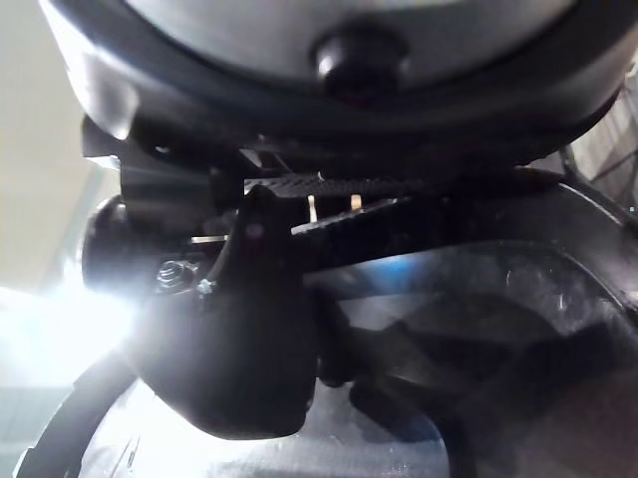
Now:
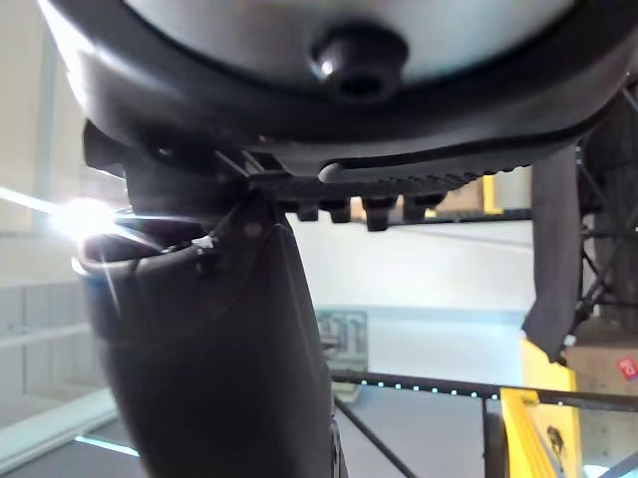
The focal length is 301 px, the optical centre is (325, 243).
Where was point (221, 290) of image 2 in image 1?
moved
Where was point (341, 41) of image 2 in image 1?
on the gripper
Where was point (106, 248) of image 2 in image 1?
moved
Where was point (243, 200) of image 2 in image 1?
on the gripper
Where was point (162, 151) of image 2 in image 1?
on the gripper
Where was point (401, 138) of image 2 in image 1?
on the gripper
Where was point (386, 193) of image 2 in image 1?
on the gripper
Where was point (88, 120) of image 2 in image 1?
on the gripper
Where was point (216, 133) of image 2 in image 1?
on the gripper
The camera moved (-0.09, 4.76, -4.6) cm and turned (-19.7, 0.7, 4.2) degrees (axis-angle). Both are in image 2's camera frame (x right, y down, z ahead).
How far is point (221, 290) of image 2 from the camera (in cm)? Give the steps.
Same point in image 1: it moved, so can't triangulate
Estimated depth ≈ 6.3 cm
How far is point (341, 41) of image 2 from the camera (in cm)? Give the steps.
Same point in image 1: it moves with the camera, so can't triangulate
Estimated depth ≈ 4.7 cm
